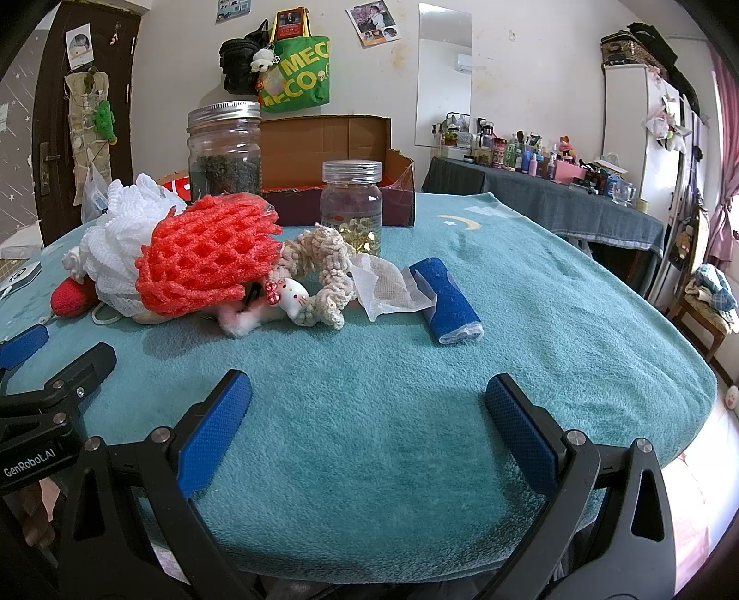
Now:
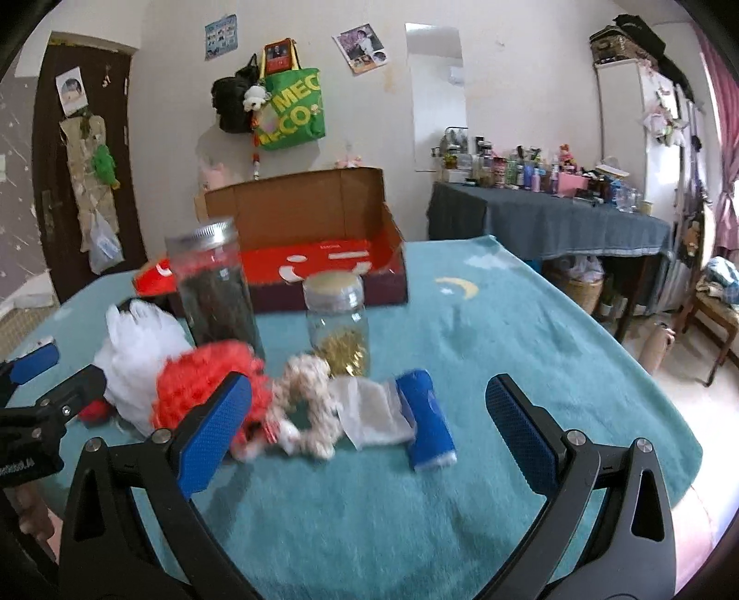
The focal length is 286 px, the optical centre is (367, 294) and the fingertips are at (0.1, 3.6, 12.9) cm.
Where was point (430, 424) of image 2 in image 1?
[452, 296]
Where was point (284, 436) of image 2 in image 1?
[290, 293]
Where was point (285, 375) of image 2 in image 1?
[297, 240]
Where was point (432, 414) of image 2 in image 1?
[452, 288]
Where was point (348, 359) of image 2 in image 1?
[359, 244]
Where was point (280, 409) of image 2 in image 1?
[287, 271]
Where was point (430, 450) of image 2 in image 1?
[454, 322]
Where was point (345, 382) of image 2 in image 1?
[359, 256]
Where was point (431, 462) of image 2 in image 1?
[456, 332]
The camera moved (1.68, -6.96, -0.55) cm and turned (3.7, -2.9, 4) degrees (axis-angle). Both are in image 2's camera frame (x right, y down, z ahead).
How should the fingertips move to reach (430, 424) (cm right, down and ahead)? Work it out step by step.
Same point in image 1: (452, 296)
Lens distortion: too large to triangulate
Depth ~ 15.4 cm
Right of the camera ~ 3.8 cm
Down from the camera ~ 7.7 cm
From the fingertips = (right, down, depth) - fingertips = (3.8, 7.7, 15.4) - (0.1, 3.6, 12.9) = (3.7, 4.1, 2.5) cm
Is that point where the fingertips would close? no
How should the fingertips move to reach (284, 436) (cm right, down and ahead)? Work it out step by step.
Same point in image 1: (290, 293)
Lens distortion: too large to triangulate
Depth ~ 14.2 cm
Right of the camera ~ -4.6 cm
Down from the camera ~ 8.0 cm
From the fingertips = (right, down, depth) - fingertips = (-4.6, 8.0, 14.2) - (0.1, 3.6, 12.9) = (-4.7, 4.4, 1.3) cm
Is that point where the fingertips would close? no
